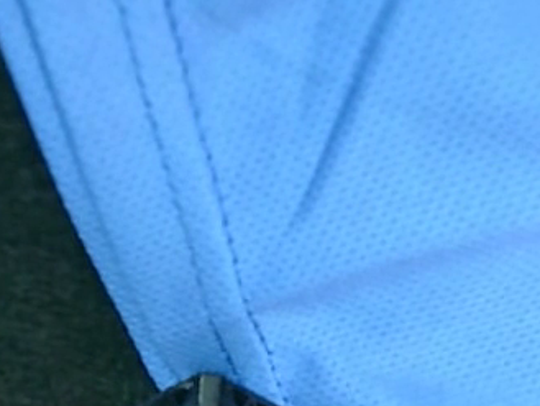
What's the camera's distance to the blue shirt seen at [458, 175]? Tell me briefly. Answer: I'd estimate 12.8 cm.
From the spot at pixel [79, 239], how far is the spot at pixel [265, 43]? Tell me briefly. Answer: approx 5.3 cm
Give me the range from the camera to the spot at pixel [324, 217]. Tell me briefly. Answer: The spot at pixel [324, 217] sits about 12.9 cm away.
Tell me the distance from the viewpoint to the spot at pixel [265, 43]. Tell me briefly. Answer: Estimated at 12.6 cm.
